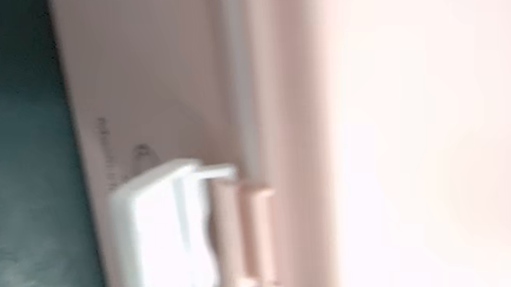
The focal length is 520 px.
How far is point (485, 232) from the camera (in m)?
0.19
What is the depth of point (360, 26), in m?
0.13
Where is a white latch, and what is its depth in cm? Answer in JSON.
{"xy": [189, 263], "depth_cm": 14.1}
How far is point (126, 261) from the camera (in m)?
0.13
